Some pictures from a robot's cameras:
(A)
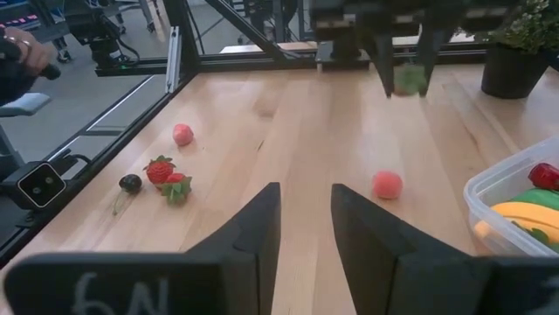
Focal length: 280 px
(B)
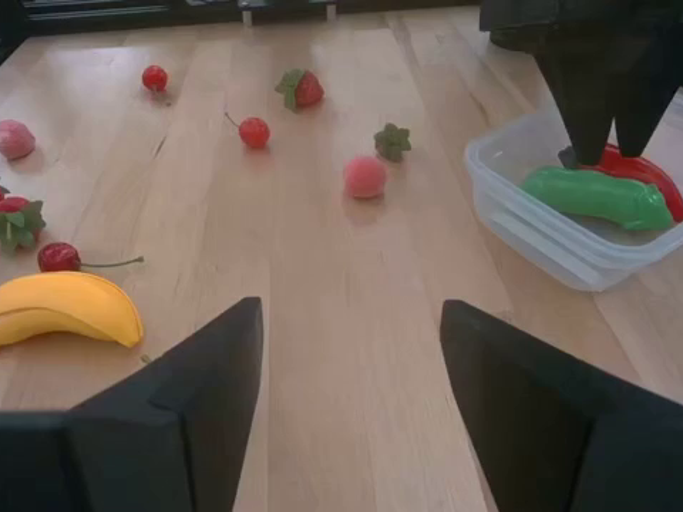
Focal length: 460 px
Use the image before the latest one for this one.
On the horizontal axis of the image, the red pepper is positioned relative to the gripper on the right.
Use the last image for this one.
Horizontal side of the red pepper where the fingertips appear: left
